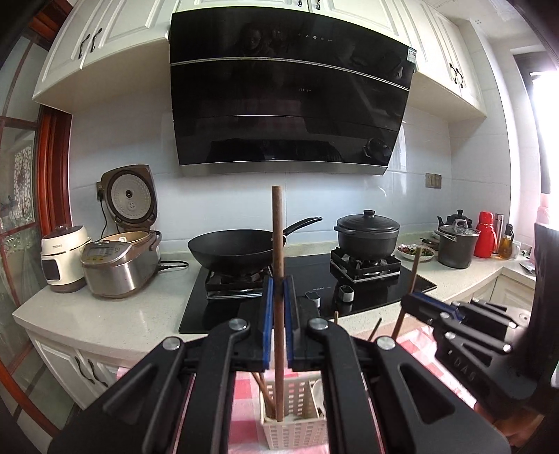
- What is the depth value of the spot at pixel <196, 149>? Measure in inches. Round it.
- approx. 28 inches
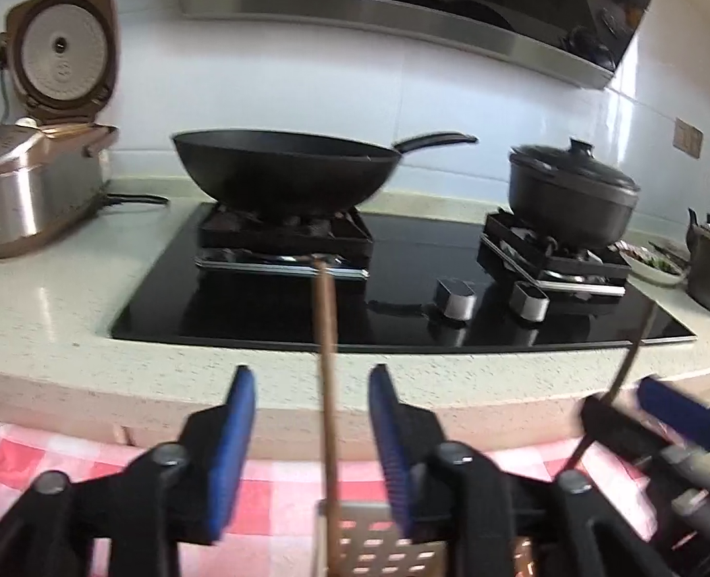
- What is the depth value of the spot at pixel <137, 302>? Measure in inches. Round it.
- approx. 15 inches
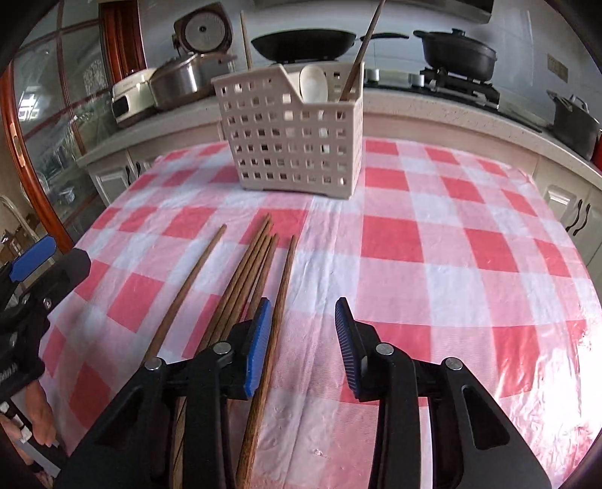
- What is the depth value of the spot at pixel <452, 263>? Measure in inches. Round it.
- approx. 7 inches
